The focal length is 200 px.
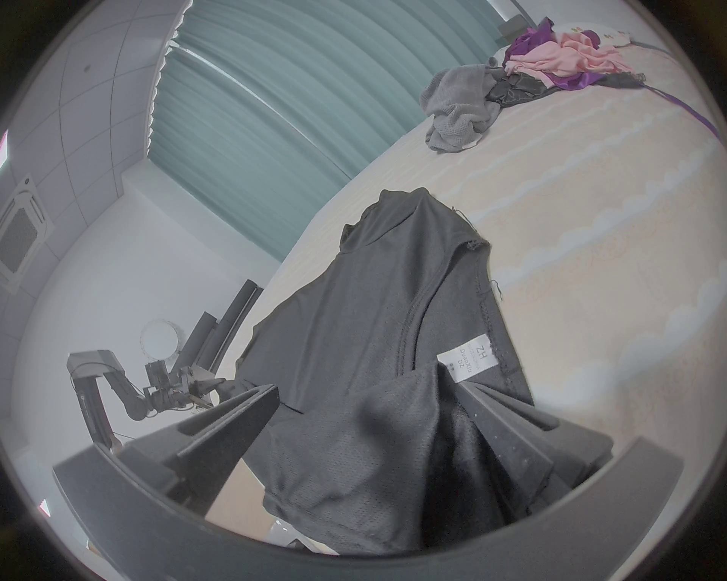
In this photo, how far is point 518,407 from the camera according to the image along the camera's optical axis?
0.055 m

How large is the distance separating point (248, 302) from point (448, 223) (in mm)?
2530

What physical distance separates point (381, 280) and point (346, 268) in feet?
0.330

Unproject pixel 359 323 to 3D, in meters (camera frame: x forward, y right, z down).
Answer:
(0.195, -0.003, 0.033)

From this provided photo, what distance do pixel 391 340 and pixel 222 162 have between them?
2406mm

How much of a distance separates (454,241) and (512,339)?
88 mm

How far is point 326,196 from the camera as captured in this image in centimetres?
170.1

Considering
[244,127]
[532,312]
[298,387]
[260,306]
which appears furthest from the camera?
[244,127]

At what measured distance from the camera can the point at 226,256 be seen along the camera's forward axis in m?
2.156

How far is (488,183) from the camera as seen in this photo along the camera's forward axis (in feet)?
0.562

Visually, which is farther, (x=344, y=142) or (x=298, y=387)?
(x=344, y=142)

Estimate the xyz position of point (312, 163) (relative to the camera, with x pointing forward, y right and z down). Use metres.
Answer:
(1.464, -0.427, -1.085)

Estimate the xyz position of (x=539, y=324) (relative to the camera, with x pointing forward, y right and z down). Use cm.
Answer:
(8.0, 9.3, 1.8)

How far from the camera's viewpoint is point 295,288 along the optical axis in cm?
47.7

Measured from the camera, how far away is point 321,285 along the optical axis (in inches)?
13.30

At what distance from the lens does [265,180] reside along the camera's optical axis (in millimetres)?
1653

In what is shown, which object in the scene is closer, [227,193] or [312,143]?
[312,143]

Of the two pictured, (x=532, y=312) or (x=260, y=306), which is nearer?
(x=532, y=312)

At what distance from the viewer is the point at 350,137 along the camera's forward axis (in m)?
1.255

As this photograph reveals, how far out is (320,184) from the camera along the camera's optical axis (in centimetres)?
160.9

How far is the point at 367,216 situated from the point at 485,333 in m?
0.319

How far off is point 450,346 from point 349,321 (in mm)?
119

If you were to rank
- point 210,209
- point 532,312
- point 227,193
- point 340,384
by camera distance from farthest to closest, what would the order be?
1. point 210,209
2. point 227,193
3. point 340,384
4. point 532,312
